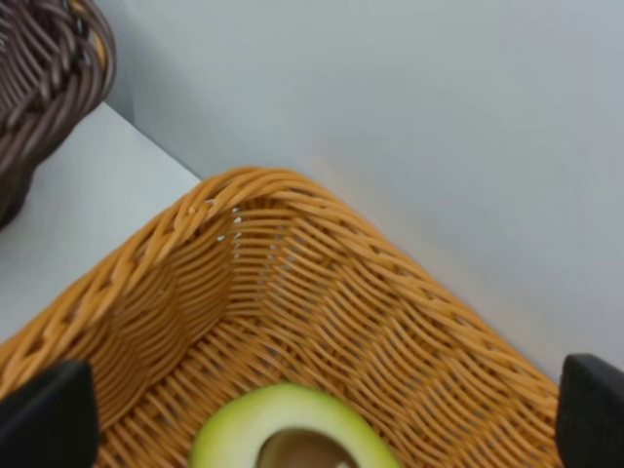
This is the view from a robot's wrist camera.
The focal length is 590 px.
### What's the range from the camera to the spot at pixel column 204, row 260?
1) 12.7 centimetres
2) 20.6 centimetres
2

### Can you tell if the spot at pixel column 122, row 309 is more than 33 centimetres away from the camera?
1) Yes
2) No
2

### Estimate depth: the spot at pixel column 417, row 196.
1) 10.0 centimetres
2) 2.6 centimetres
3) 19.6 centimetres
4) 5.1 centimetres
3

